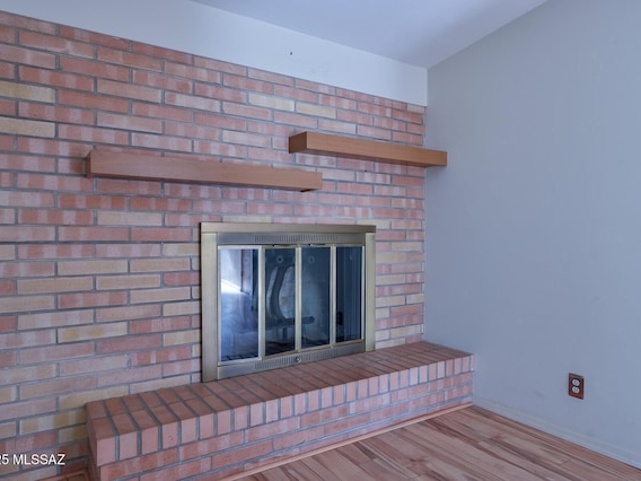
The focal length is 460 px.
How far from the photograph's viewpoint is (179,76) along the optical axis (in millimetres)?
2184

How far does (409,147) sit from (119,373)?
1926 millimetres

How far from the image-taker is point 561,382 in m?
2.27

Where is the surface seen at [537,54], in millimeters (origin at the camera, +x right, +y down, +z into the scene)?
(1129, -965, 2377)

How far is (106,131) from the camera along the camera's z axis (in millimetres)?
2018

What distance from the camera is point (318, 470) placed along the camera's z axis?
1970 mm

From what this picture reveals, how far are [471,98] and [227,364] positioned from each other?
80.5 inches

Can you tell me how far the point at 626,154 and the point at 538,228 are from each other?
53cm

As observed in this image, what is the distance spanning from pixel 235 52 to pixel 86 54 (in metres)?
0.68

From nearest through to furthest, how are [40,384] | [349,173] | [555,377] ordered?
[40,384], [555,377], [349,173]

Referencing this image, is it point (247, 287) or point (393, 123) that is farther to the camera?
point (393, 123)

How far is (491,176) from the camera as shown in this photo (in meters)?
2.62

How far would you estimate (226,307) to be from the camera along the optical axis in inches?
91.1

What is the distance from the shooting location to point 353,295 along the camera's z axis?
2.78 metres

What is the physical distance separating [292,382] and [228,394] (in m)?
0.32

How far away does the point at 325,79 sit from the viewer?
8.63ft

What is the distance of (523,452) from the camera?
212 cm

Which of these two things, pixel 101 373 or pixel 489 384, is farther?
pixel 489 384

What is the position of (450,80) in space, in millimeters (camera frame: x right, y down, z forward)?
(818, -1002, 2879)

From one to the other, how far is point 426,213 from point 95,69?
6.77 ft

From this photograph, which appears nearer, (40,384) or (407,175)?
(40,384)

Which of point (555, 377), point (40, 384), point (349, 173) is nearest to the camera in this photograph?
point (40, 384)

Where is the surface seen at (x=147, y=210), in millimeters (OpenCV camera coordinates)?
(-783, -135, 2100)
